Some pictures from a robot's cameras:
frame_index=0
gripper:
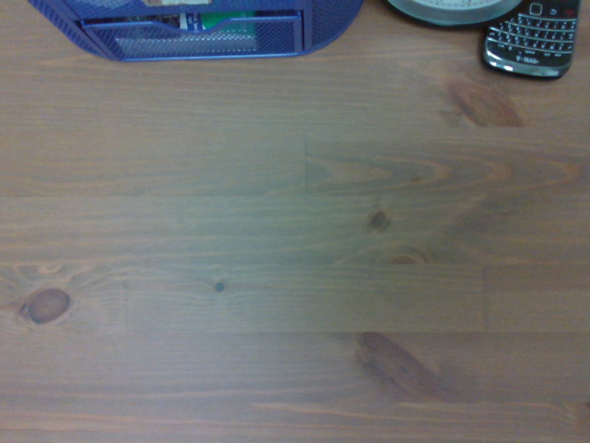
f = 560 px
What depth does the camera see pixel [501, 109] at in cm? 35.8
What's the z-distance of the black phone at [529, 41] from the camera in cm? 35.3
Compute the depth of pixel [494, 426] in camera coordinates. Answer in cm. 33.7
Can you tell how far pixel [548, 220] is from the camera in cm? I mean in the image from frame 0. 35.0
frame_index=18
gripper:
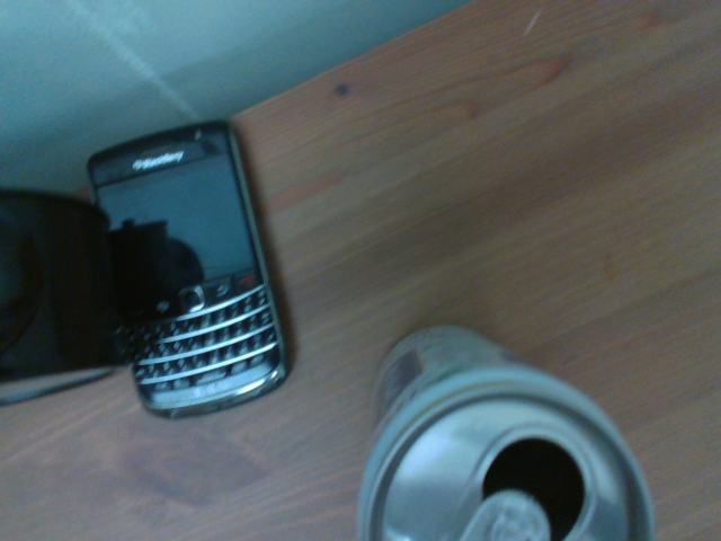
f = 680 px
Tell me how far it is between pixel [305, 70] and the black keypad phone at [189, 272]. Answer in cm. 13.9
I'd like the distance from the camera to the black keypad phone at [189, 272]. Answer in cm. 27.8
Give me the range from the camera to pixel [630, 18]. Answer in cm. 28.9
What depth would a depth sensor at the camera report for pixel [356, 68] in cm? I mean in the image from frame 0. 36.2
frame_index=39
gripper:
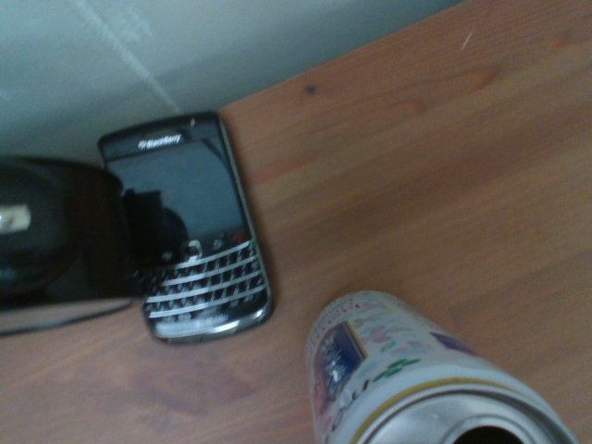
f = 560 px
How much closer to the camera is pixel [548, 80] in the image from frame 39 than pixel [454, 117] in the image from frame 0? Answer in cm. 7.2
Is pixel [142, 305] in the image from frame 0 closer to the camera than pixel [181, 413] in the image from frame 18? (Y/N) N
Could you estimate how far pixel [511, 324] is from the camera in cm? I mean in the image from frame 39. 27.7
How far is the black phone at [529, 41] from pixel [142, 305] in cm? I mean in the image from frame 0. 29.2
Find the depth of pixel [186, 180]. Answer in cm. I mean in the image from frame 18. 28.1
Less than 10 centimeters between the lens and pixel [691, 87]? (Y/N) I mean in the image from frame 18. N
